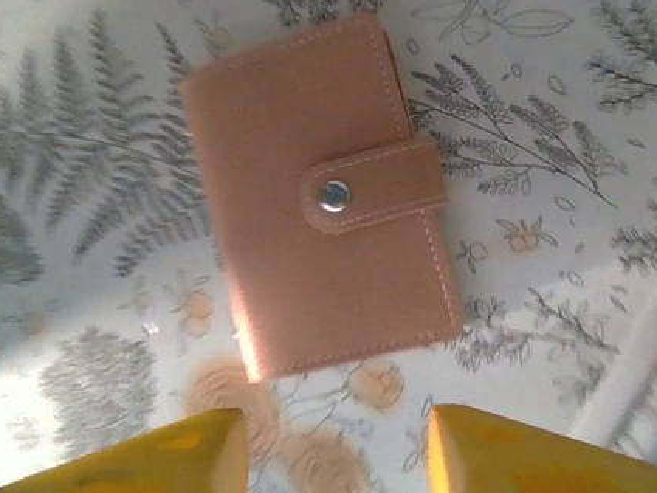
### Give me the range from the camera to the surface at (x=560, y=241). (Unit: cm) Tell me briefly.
Roughly 18.9 centimeters from the viewpoint.

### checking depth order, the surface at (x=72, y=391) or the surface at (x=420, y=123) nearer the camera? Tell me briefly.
Pretty sure it's the surface at (x=420, y=123).

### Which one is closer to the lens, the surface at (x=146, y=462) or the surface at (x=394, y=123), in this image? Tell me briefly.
I'd say the surface at (x=146, y=462).

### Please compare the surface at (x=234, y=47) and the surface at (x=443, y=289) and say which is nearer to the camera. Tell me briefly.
Should be the surface at (x=443, y=289).

